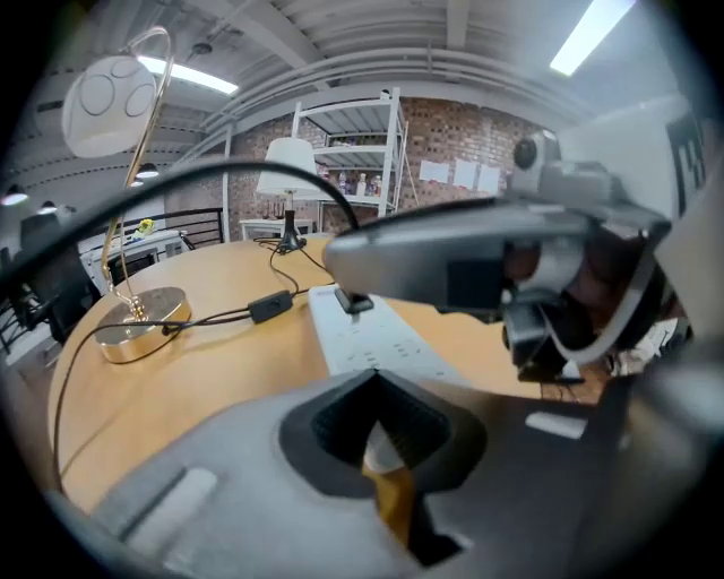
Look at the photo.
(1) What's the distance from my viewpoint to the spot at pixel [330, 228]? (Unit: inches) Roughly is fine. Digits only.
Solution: 79
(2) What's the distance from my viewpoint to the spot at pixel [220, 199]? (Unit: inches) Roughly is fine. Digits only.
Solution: 96
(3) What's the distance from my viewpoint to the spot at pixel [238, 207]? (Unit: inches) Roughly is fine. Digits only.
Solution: 94
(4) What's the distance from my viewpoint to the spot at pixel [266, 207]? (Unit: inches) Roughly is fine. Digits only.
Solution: 88
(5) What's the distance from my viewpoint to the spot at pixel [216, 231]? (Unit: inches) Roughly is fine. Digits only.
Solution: 100
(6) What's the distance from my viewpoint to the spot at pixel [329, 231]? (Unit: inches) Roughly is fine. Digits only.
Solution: 80
